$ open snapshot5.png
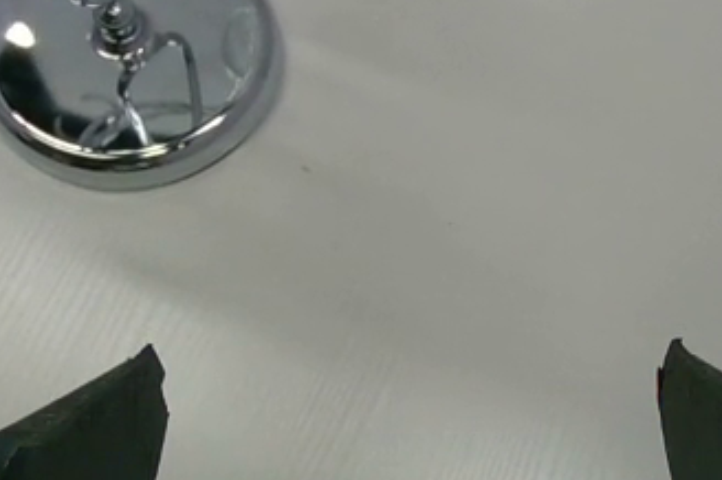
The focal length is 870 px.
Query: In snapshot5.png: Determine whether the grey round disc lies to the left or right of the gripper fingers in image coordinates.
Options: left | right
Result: left
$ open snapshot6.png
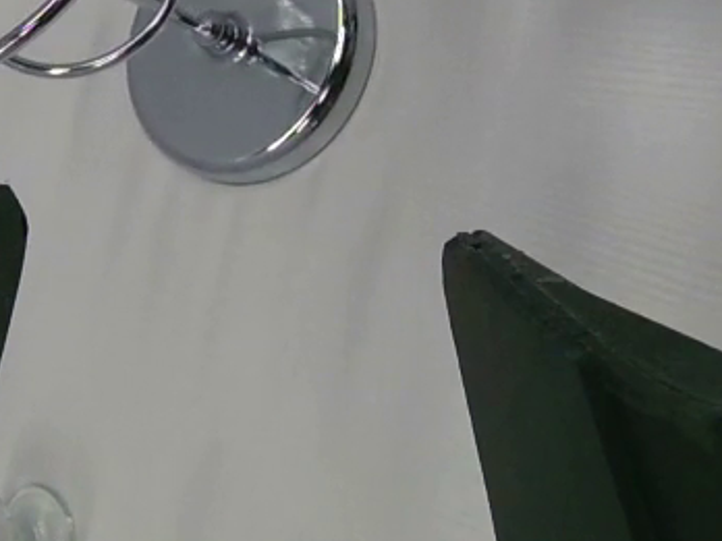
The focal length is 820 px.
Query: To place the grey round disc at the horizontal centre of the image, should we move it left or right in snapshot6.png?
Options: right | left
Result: right
